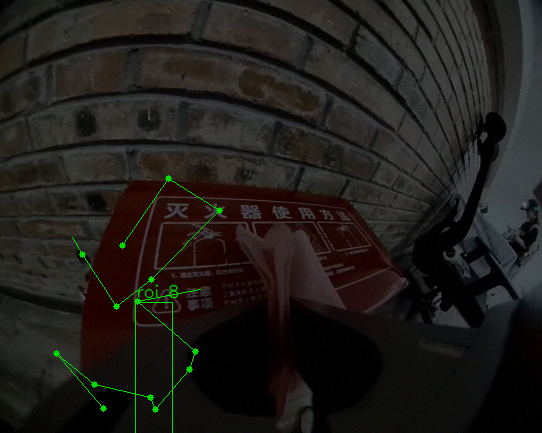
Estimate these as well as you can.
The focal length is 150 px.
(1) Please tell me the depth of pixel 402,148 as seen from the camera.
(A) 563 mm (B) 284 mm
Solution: B
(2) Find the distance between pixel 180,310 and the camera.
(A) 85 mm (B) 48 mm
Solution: A
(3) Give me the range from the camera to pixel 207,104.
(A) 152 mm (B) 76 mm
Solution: A
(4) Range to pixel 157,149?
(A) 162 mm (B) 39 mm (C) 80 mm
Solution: A
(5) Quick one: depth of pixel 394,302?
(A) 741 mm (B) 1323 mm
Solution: A
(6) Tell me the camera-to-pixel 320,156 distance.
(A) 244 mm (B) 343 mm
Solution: A
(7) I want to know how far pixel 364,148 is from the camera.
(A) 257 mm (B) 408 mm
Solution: A
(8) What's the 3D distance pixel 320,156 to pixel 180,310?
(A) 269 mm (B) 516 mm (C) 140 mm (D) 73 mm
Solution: A
